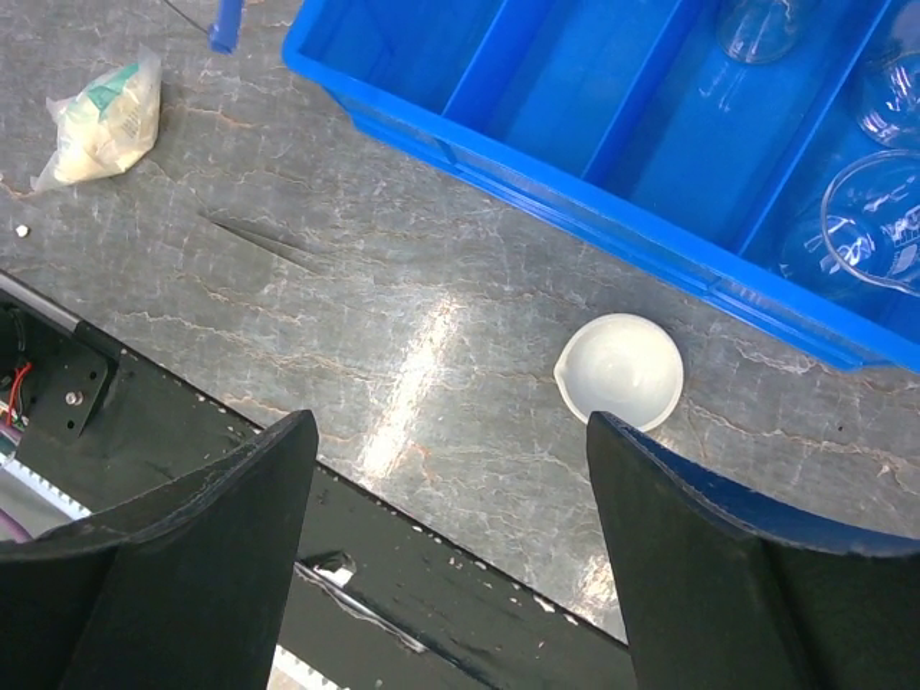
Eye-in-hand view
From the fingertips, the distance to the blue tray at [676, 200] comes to twenty-four centimetres.
